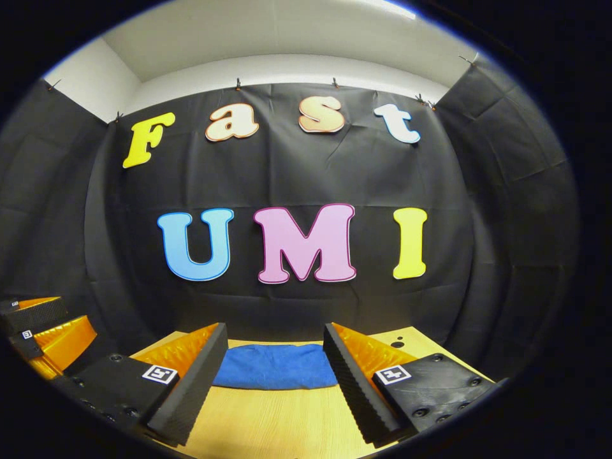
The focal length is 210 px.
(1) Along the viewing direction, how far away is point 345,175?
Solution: 74.3 cm or so.
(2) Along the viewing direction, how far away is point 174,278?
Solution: 69.5 cm or so.
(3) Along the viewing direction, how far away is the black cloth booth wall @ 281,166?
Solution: 72.5 cm or so.
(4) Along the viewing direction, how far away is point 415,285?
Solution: 75.2 cm or so.
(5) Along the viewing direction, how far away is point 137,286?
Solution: 67.4 cm or so.
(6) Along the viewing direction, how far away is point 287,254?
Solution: 72.2 cm or so.
